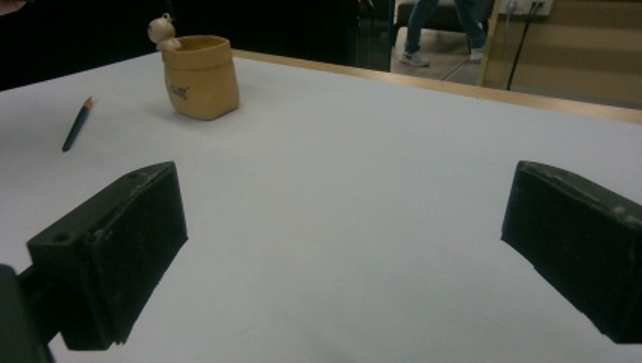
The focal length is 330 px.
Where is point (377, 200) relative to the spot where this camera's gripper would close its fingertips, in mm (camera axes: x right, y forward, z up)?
(33, 130, -8)

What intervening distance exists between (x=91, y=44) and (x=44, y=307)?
3.421 feet

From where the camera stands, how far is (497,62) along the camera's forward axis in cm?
139.1

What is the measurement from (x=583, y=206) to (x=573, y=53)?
5.105 ft

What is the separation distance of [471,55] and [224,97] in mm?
3142

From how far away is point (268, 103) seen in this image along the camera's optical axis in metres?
0.409

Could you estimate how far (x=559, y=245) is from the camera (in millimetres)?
67

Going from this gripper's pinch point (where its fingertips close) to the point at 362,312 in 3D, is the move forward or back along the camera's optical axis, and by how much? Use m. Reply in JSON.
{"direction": "forward", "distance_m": 0.056}

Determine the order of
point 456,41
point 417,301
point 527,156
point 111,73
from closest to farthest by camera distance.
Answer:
point 417,301, point 527,156, point 111,73, point 456,41

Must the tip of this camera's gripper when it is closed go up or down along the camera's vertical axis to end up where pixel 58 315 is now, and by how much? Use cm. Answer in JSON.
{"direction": "down", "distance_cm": 1.8}

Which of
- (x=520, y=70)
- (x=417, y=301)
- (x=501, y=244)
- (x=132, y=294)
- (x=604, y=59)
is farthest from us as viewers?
(x=520, y=70)

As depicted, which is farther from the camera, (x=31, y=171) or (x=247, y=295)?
(x=31, y=171)

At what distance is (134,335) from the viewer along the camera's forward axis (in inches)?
6.48

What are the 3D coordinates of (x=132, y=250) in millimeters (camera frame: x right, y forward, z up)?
(-39, 68, -14)

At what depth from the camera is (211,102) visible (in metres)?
0.362

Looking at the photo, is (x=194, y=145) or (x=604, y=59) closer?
(x=194, y=145)

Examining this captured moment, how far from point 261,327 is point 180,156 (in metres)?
0.202

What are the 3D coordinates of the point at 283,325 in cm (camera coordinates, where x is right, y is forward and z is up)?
(-1.8, 16.4, -7.2)

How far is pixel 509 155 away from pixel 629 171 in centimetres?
8.2

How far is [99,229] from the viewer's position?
0.061 metres

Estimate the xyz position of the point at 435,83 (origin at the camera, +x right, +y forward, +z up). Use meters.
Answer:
(0.173, 0.494, 0.147)

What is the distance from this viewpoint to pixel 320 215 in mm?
232

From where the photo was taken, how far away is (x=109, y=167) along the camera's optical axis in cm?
29.9

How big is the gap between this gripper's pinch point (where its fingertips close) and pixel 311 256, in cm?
9.8

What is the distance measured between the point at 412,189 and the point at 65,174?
30.0 cm

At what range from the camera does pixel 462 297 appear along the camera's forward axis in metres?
0.171

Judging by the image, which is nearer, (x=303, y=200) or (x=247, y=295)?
(x=247, y=295)
